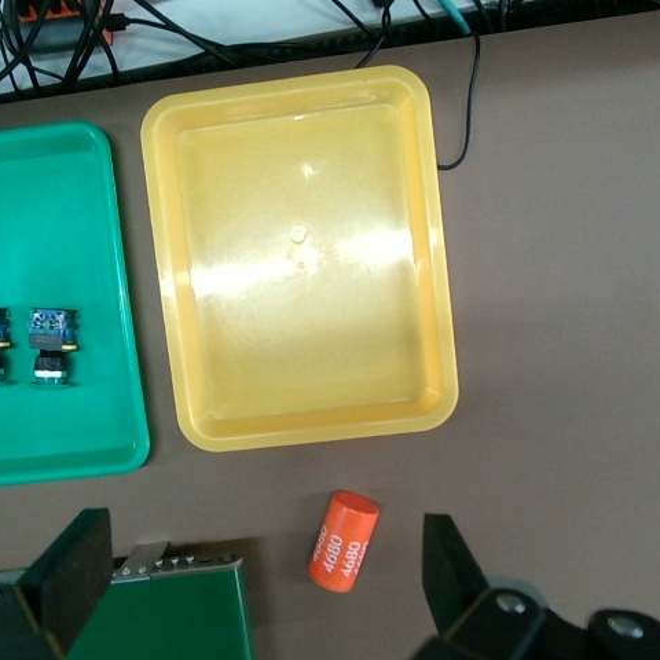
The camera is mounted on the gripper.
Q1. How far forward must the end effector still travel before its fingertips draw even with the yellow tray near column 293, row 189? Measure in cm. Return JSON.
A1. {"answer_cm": 36.7}

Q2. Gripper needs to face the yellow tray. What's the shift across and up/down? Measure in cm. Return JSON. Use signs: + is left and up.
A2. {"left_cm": -0.1, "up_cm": 15.6}

